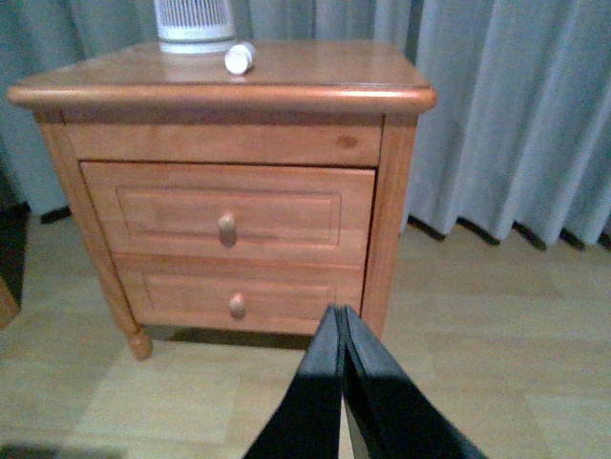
### If the gripper moves 70 cm in the direction it points, is it still short of the nightstand located at <236, 201>, or not? Yes or no?
no

### To grab the drawer located at <253, 212>, do I steer left or right?
left

### distance camera the drawer located at <253, 212>
(Unit: centimeters)
51.4

